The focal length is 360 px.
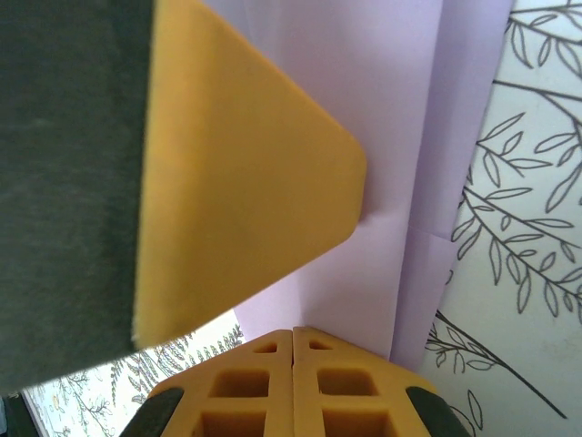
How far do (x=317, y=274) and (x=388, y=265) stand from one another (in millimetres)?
19

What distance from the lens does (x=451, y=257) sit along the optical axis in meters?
0.069

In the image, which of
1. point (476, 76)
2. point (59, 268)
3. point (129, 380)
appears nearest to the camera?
point (59, 268)

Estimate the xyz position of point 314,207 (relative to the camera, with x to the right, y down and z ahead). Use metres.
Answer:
(0.003, -0.002, 0.053)

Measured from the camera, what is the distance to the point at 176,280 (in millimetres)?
35

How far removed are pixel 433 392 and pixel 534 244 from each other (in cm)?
3.1

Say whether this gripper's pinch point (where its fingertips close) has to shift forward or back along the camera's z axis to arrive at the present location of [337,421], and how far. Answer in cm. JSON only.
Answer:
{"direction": "back", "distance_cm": 3.4}

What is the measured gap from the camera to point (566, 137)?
0.186ft

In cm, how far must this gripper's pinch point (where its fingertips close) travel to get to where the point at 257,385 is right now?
2.2

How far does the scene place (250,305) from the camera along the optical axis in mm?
105

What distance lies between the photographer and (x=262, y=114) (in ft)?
0.129

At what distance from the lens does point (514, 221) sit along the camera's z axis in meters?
0.062

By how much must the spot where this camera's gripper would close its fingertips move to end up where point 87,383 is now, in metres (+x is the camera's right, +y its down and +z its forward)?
(-0.113, 0.057, 0.102)

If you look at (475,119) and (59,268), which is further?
(475,119)

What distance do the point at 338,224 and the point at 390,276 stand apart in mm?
22

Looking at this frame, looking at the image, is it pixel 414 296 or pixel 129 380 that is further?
pixel 129 380

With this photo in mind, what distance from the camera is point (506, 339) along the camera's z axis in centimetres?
6.5

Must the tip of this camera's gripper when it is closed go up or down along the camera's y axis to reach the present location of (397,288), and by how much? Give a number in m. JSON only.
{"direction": "up", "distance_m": 0.019}

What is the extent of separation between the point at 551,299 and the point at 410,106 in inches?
1.66

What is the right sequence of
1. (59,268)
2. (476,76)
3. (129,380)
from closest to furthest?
(59,268)
(476,76)
(129,380)

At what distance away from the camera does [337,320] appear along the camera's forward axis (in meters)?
0.086

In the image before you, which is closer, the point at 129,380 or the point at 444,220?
the point at 444,220

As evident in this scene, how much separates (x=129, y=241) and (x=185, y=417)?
3.7 centimetres

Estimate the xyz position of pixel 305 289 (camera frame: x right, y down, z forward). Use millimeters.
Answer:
(3, 18, 91)

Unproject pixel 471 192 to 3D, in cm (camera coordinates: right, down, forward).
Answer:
(3.3, -0.5, 6.6)

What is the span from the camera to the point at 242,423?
0.197 feet

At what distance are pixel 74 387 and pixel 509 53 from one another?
0.257 m
